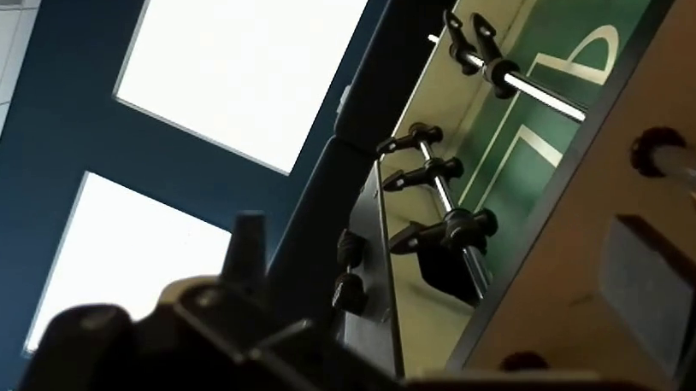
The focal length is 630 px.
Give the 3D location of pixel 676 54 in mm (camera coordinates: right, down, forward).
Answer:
(168, -73, 328)

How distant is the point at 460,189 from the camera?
38.84 inches

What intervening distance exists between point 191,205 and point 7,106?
1.387 metres

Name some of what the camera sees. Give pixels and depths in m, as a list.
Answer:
- goalkeeper rod (444, 195): 0.730 m

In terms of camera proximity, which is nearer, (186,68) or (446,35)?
(446,35)

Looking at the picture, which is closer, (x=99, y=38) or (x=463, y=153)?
(x=463, y=153)

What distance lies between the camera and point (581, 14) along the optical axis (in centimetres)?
78.5

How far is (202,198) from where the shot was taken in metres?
4.258

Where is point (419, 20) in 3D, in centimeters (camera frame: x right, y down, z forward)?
(35.5, -88.1, 312.3)

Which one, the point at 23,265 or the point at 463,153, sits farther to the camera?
the point at 23,265

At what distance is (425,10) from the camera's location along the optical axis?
3.117 meters

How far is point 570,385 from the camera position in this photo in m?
0.099

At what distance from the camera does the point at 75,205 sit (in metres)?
4.283

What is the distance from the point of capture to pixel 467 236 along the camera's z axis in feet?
1.936

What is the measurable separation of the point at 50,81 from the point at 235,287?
4443mm

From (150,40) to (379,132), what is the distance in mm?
1759

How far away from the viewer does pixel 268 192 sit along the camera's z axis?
13.898 feet

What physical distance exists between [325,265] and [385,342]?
108.20 inches
